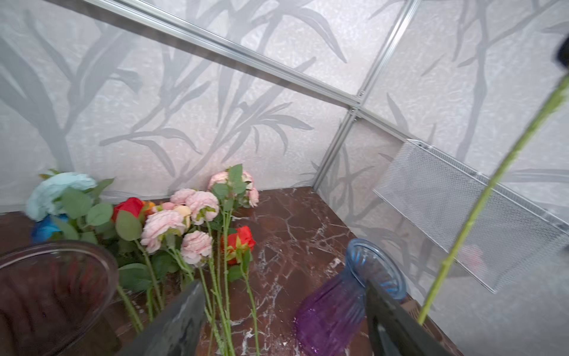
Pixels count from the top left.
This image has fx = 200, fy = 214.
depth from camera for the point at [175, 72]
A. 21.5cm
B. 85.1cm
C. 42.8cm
C.
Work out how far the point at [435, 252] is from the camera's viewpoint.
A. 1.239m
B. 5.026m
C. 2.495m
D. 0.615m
D.
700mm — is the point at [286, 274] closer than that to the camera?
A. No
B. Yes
B.
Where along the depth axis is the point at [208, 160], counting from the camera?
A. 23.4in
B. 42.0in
A.
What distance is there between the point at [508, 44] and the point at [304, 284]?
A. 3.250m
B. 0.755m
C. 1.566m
B.
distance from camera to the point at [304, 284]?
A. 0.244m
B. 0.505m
B.
